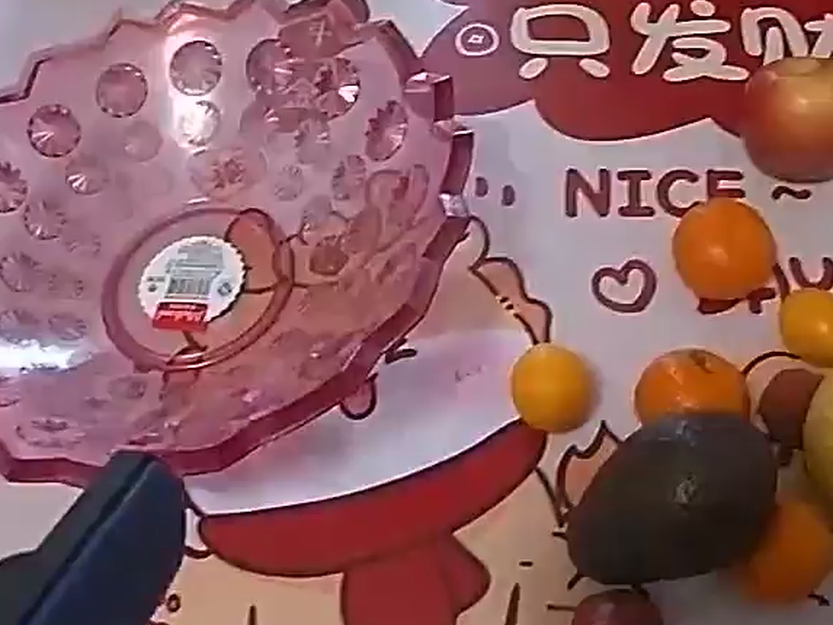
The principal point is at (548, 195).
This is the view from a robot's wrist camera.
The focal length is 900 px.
- x, y, z in inches of the avocado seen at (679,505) relative to the camera (x right, y down, z forward)?
= (1.7, 3.8, 11.1)
